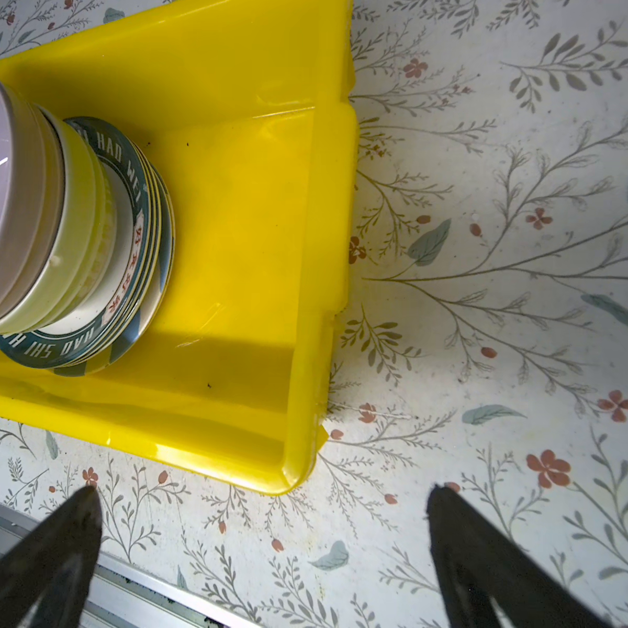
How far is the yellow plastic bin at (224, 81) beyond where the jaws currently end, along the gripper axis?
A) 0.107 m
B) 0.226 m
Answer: B
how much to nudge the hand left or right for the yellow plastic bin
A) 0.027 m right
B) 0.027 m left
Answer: B
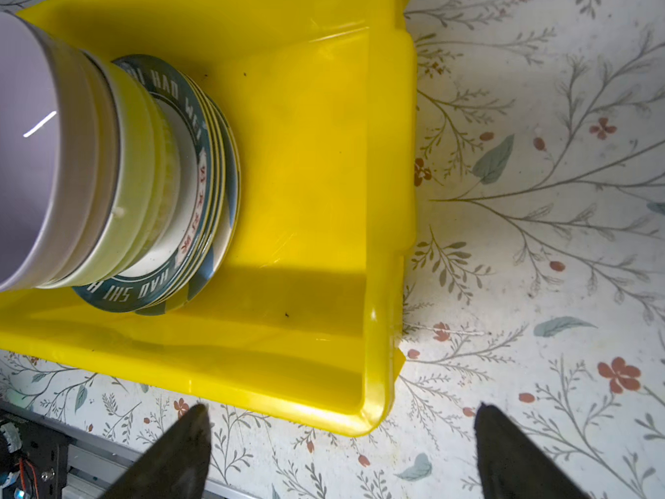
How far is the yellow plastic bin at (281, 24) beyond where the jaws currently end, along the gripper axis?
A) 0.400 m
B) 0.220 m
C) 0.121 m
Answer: B
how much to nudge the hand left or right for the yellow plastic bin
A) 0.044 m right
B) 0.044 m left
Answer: B
